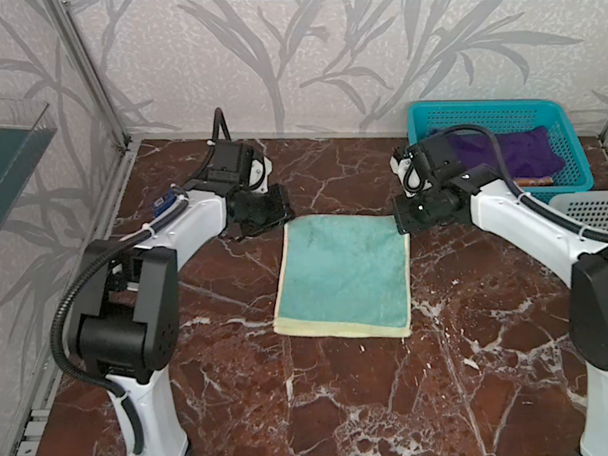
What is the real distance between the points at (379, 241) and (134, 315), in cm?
53.9
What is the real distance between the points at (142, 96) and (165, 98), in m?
0.050
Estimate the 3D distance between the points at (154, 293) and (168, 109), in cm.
80.3
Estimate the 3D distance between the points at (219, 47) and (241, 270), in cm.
47.6
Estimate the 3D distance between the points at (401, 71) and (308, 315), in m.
0.576
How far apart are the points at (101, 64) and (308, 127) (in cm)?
48.7
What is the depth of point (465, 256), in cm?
103.9
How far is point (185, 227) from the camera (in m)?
0.625
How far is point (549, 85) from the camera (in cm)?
118.9
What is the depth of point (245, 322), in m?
0.946
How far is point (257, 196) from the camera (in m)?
0.868
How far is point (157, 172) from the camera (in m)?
1.184
